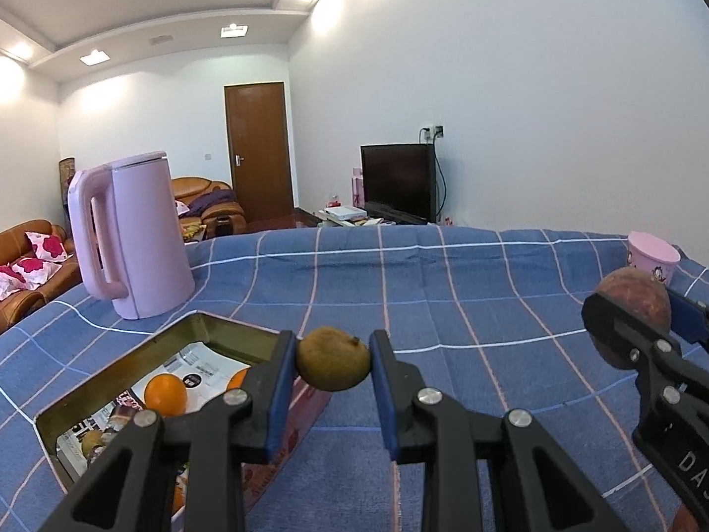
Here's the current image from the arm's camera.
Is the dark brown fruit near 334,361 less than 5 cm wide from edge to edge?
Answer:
yes
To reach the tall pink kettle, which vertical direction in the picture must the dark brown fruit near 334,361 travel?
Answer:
up
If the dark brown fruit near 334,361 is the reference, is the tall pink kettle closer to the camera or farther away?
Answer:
farther
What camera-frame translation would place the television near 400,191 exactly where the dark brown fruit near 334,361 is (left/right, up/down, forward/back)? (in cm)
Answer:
left by 41.9 cm; down by 47.6 cm; back by 170.3 cm
